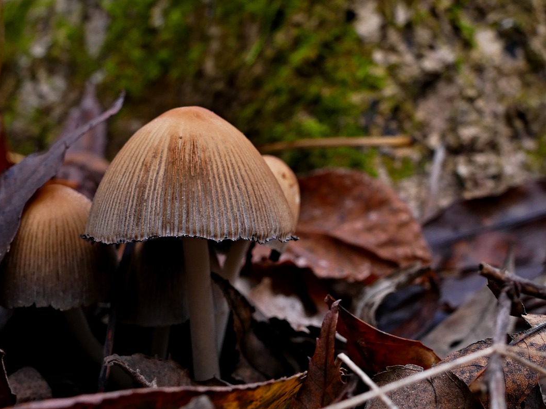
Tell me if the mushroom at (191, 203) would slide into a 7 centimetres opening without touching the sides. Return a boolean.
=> true
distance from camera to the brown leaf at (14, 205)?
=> about 16.1 centimetres
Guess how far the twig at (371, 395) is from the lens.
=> about 11.7 centimetres
